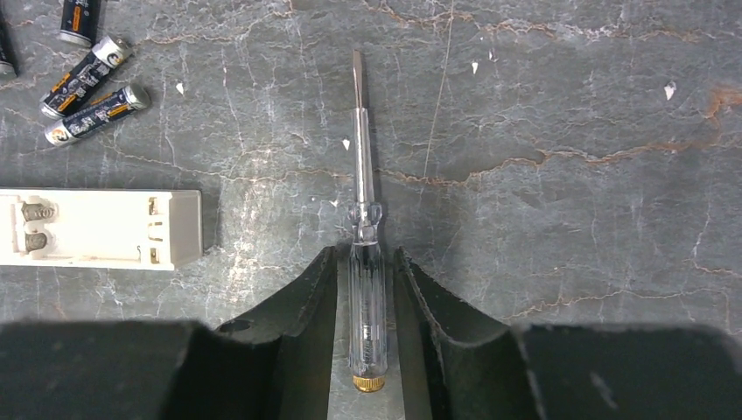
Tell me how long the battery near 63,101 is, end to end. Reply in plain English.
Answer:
It measures roughly 43 mm.
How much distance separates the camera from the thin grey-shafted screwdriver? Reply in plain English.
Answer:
That's 151 mm.
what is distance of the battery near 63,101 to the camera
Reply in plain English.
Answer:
I'd estimate 149 mm.
